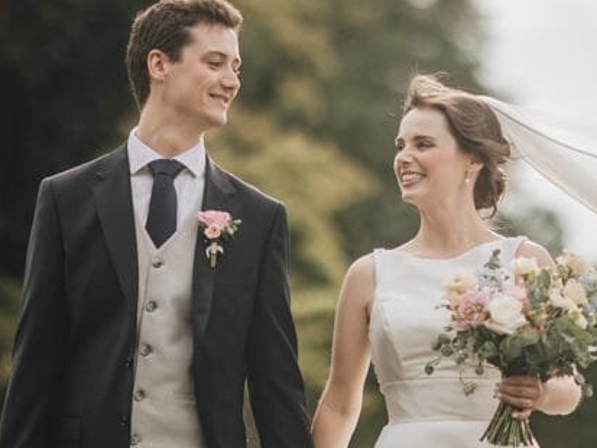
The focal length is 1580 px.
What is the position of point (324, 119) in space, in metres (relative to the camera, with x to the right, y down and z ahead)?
(0.48, -1.92, 28.93)

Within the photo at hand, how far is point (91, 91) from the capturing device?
19033mm

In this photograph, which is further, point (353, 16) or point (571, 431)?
point (353, 16)

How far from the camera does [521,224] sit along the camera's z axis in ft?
108

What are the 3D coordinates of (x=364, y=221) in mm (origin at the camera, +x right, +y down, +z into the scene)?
(1290, -42, 30633)

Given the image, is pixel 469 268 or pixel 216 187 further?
pixel 469 268

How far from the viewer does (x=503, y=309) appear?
4919mm

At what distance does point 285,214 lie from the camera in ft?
16.3

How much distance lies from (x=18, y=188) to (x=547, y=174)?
14056 millimetres

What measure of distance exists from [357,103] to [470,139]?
950 inches

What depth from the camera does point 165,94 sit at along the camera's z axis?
4.77 m

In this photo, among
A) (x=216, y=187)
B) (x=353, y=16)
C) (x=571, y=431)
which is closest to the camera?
(x=216, y=187)

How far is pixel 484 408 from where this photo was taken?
5350 millimetres

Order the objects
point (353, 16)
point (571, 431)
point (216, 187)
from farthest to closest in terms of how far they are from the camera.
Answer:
point (353, 16), point (571, 431), point (216, 187)

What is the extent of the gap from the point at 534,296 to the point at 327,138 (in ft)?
80.7

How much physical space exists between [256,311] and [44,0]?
1364 cm

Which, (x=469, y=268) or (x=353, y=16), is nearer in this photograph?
(x=469, y=268)

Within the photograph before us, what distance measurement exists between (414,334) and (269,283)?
86 centimetres

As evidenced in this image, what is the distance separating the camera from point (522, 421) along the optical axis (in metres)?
5.19

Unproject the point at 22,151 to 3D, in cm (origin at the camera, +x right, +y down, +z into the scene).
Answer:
(-324, -87, 1903)

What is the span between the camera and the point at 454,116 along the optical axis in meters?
5.71

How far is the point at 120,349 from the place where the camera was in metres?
4.46

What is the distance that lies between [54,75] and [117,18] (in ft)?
3.28
